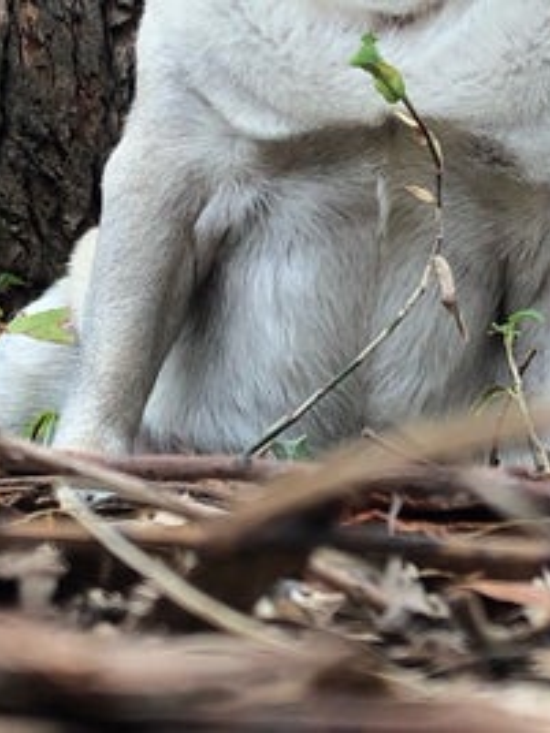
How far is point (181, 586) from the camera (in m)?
0.760
